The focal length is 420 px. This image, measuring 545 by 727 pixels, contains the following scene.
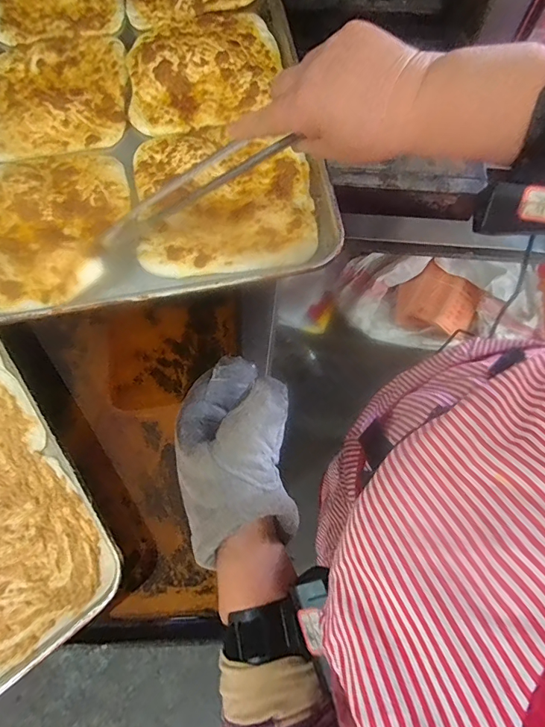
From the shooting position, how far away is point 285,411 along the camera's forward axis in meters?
0.362

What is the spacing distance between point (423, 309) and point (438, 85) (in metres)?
0.923

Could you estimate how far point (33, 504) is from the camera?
1.719ft

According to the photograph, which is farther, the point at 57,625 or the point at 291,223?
the point at 57,625

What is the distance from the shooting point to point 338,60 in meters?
0.240

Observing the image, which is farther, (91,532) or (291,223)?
(91,532)

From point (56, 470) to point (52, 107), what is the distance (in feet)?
1.437

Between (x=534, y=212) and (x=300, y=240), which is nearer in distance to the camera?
(x=534, y=212)

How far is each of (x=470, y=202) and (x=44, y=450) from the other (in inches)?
23.25

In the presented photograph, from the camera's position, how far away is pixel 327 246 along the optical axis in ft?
1.396

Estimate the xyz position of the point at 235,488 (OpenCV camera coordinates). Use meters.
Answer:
(-0.028, 0.093, 0.329)

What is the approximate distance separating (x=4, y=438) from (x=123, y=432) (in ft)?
0.470

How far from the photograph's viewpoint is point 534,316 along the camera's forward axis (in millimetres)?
1061

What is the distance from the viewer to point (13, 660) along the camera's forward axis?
48.2 cm

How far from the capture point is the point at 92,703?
1.127 m

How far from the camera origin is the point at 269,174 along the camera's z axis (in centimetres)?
44.7

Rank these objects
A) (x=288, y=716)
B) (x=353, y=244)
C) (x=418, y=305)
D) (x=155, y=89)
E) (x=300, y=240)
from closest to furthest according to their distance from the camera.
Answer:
(x=288, y=716)
(x=300, y=240)
(x=155, y=89)
(x=353, y=244)
(x=418, y=305)

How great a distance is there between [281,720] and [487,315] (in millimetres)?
1016

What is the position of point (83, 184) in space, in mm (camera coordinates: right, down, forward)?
(-208, -197, 443)

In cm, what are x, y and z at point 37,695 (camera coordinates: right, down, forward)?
(-60.5, 84.6, 116.8)

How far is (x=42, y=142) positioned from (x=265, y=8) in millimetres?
345

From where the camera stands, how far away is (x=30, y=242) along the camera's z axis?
0.440 metres

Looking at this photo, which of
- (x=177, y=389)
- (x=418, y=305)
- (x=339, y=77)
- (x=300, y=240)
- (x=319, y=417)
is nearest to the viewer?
(x=339, y=77)
